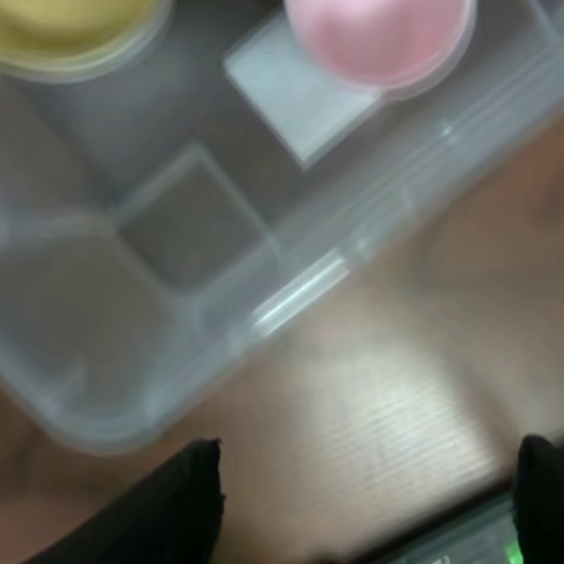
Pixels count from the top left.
Prompt: Compute the distance between the fingertips and the container at 113,218. Use metres.
Response: 0.263

